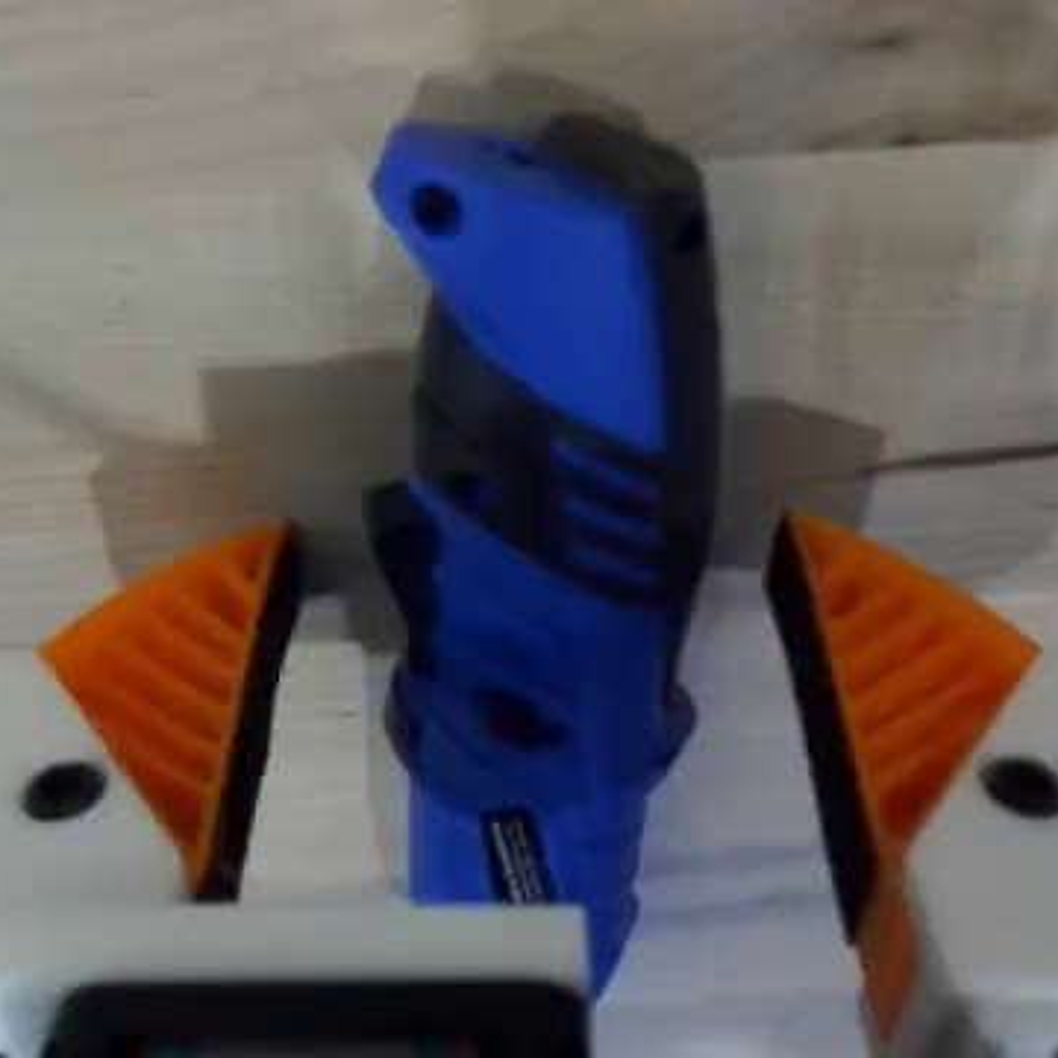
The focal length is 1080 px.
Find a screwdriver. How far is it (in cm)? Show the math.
Location: (545, 530)
Edge pixels: (370, 548), (708, 554)
Size in the image = √((708 − 370)² + (554 − 548)²) = 338 px
Physical size ≈ 5.3 cm
Distance = focal length × physical size / size in the image = 1080 × 5.3 / 338 = 16.9 cm
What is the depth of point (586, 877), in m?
0.209
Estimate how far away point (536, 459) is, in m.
0.149
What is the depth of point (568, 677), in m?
0.170
